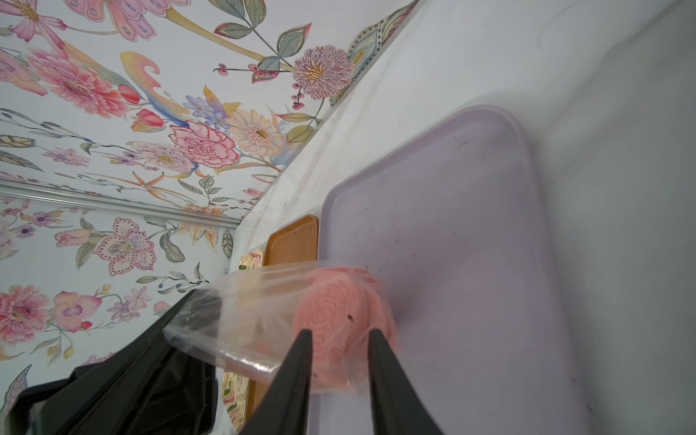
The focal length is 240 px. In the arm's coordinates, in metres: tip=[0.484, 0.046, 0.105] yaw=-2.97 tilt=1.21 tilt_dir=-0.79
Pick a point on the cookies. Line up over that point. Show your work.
Cookies: at (332, 320)
Going straight down, the gripper lands at: (347, 346)
Gap right in the image ~ -0.007 m
Gap up in the image ~ 0.008 m
Image right, in the arm's axes = (cos(yaw), sin(yaw)) = (cos(-2.97), sin(-2.97)) = (-0.985, -0.171)
Image up, in the arm's axes = (-sin(yaw), cos(yaw)) = (0.171, -0.985)
Move = gap right * image right + gap up * image up = -0.007 * (-0.985, -0.171) + 0.008 * (0.171, -0.985) = (0.008, -0.007) m
New position = tip + move = (0.484, 0.046) + (0.008, -0.007) = (0.492, 0.039) m
Length of the move = sqrt(0.008**2 + (-0.007)**2) = 0.011 m
Lined up already (within 0.02 m)? 0.011 < 0.02, so yes
